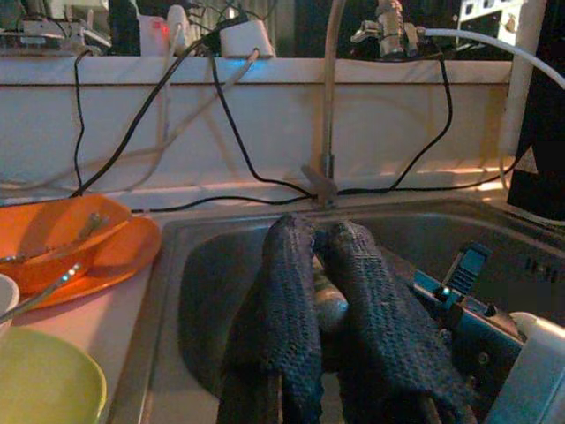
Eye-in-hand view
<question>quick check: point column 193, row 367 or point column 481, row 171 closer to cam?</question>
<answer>Point column 193, row 367</answer>
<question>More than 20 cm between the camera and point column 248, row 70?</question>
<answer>Yes</answer>
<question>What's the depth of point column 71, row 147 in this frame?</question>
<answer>51.1 cm</answer>
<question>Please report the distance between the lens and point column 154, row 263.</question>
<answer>41.0 cm</answer>
